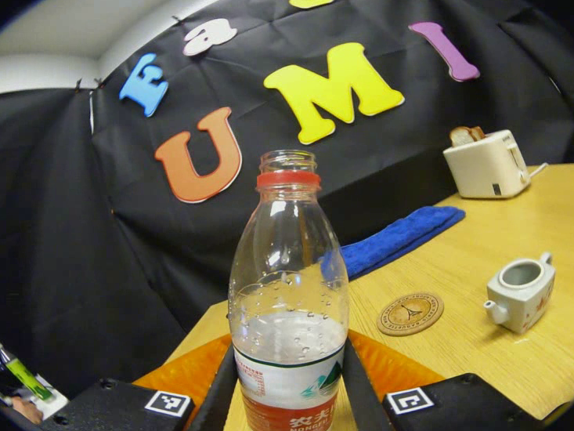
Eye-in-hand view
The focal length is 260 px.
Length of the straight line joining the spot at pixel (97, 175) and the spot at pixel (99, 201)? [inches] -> Just about 4.8 in.
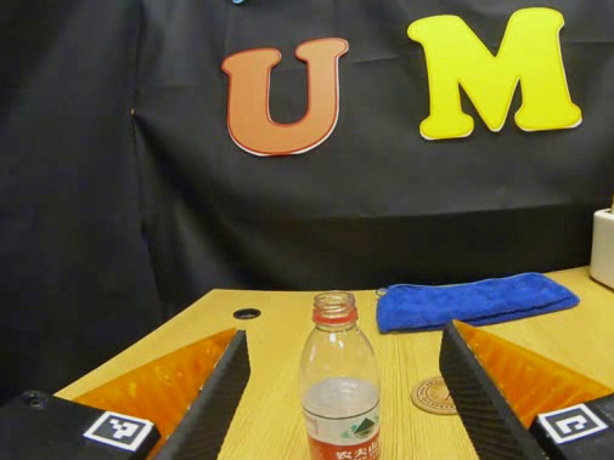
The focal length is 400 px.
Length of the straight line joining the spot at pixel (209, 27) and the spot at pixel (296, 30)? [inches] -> Just about 9.0 in.
